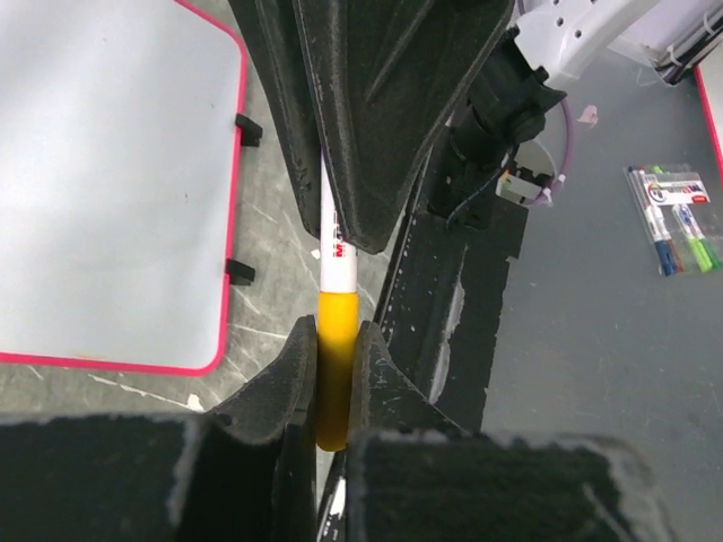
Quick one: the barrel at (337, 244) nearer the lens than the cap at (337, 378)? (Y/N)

N

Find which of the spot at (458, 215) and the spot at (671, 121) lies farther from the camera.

My answer is the spot at (671, 121).

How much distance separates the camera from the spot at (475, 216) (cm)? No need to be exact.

Its depth is about 52 centimetres.

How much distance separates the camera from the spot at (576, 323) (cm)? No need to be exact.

I'd say 52 centimetres.

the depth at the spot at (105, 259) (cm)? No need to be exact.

Approximately 36 centimetres.

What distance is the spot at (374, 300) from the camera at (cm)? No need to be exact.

Estimated at 48 centimetres.

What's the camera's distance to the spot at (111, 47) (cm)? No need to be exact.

40 centimetres or so.

